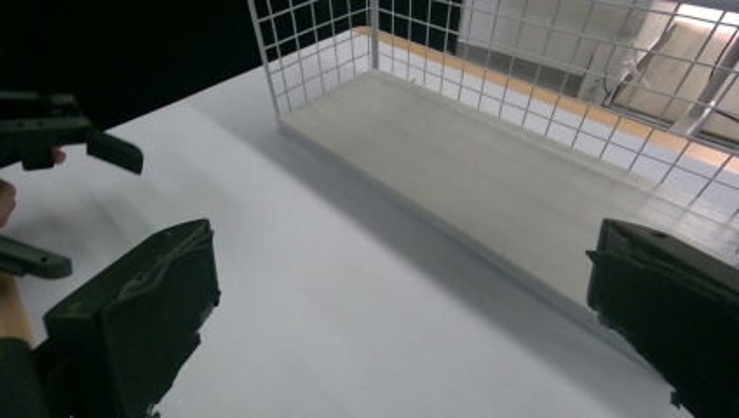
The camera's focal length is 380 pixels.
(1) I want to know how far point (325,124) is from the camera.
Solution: 39.7 cm
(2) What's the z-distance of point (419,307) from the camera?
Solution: 26.2 cm
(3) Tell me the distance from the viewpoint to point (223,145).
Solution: 40.3 cm
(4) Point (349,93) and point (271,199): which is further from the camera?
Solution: point (349,93)
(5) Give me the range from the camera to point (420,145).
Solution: 36.3 cm
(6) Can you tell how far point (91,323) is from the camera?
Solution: 5.4 cm
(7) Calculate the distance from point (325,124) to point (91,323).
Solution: 35.9 cm
